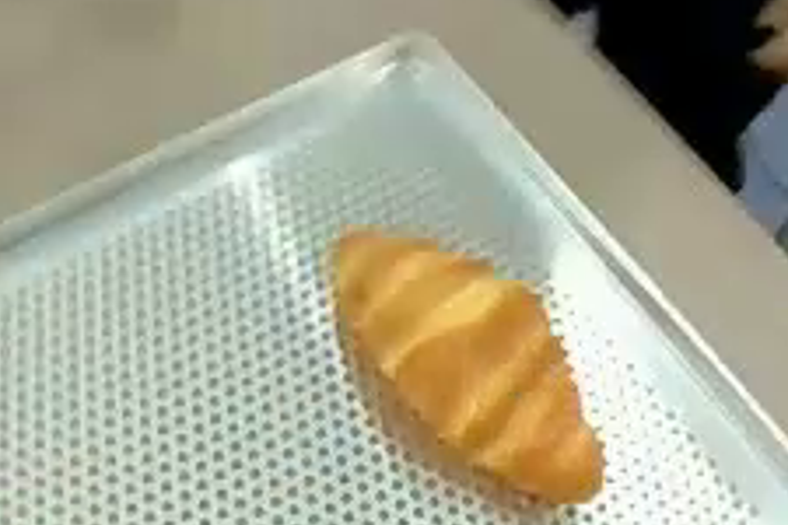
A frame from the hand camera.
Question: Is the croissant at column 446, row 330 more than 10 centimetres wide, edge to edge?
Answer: no

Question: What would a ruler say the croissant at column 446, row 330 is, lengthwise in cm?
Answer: about 14.1 centimetres

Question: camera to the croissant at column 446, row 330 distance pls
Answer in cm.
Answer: about 48.6 centimetres

